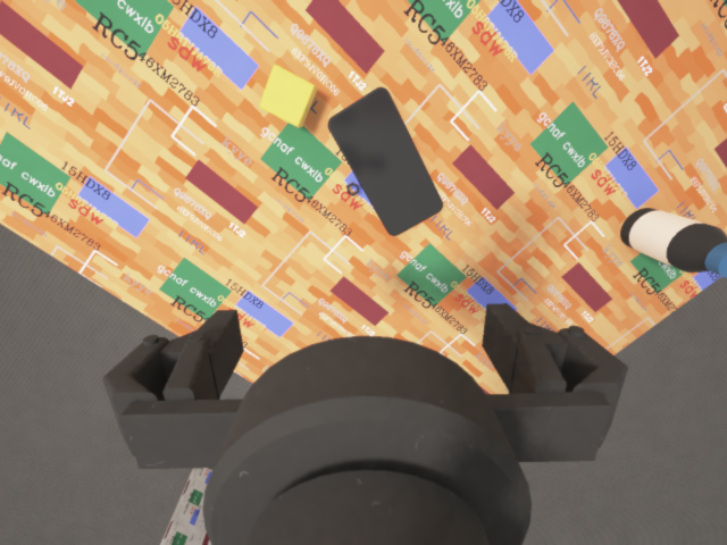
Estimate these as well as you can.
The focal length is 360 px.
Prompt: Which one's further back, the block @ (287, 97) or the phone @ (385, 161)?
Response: phone

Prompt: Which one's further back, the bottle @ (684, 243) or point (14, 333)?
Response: point (14, 333)

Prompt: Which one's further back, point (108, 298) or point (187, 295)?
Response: point (108, 298)

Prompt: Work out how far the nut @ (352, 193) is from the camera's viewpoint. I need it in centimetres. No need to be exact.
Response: 39

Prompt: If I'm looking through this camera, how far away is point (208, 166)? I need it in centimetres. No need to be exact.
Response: 38

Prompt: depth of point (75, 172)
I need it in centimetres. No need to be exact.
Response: 38

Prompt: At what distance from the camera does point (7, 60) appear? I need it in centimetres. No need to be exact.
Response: 33

